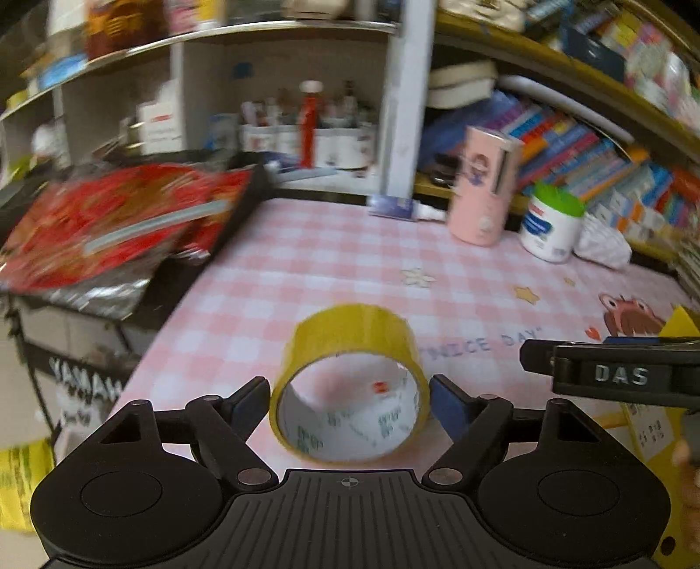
### Which is more close to camera, the point at (605,191) or the point at (280,101)? Reply in plain English.
Pretty sure it's the point at (605,191).

### Give the depth of the point at (294,363) relative to the camera. Measure in mm. Reply in plain English.
147 mm, roughly.

### What's the spatial distance between the point at (436,357) and the point at (294,363)? Measure in mm. Reply in plain English.
171 mm

### From the point at (280,101), how far is the point at (570,222)? Measure in mm. Reply in plain English.
They're about 649 mm apart.

### How far is the point at (436,357) from me, looking through this camera? Measure in mm. Reply in plain English.
I'd estimate 282 mm.

### the point at (155,442) or the point at (253,183) nearer to camera
Reply in plain English.
The point at (155,442) is closer to the camera.

### For this image, determine the depth of the point at (570,222). Measure in mm. Reply in plain English.
Somewhere near 396 mm.

